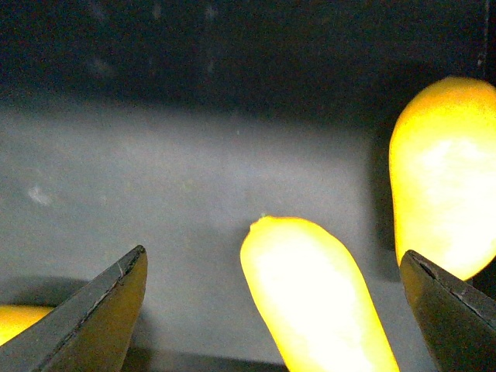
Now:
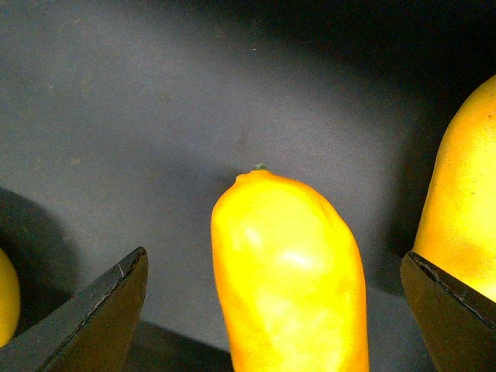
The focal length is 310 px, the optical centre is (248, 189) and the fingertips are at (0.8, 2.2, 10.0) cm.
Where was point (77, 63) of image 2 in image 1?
[118, 176]
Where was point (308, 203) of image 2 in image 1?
[308, 231]
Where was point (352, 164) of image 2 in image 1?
[332, 193]
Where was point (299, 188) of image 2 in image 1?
[298, 222]
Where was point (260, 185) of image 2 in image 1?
[269, 227]
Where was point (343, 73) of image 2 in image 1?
[306, 131]
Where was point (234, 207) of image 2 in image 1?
[255, 247]
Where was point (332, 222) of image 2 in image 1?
[328, 241]
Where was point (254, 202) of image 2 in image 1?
[268, 241]
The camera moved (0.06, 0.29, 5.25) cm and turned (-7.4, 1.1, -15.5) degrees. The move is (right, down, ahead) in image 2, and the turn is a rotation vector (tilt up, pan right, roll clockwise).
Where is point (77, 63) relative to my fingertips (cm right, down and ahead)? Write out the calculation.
In image 1: (118, 176)
Lens distortion: small
With the camera's turn undone = (118, 176) rotated by (7.4, -1.1, 15.5) degrees = (122, 99)
Shift in x = 122 − 77 = 45 px
Pixels from centre = 122 − 248 = -126 px
Depth = (focal length × move right − pixels from centre × move ahead) ÷ shift = (310 × 0.06 − (-126) × 5.25) ÷ 45 = (18.6 − (-661.5)) ÷ 45 = 680.1 ÷ 45 = 15.1 cm
Right of the camera = (x − centre x) × depth ÷ focal length = (77 − 248) × 15.1 ÷ 310 = -8.3 cm
Down from the camera = (y − centre y) × depth ÷ focal length = (63 − 189) × 15.1 ÷ 310 = -6.1 cm
From the fingertips = (right, down, depth) − fingertips = (-8.3, -6.1, 15.1) − (0.8, 2.2, 10.0) = (-9.1, -8.3, 5.1) cm
Is that point where the fingertips would close? no
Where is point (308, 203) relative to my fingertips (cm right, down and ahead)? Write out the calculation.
In image 1: (308, 231)
Lens distortion: small, but there's too little parallax to triangulate reliably
Estimated depth ≈ 11.1 cm
Right of the camera = (x − centre x) × depth ÷ focal length = (308 − 248) × 11.1 ÷ 310 = 2.1 cm
Down from the camera = (y − centre y) × depth ÷ focal length = (203 − 189) × 11.1 ÷ 310 = 0.5 cm
From the fingertips = (right, down, depth) − fingertips = (2.1, 0.5, 11.1) − (0.8, 2.2, 10.0) = (1.3, -1.7, 1.1) cm
Is that point where the fingertips would close? no
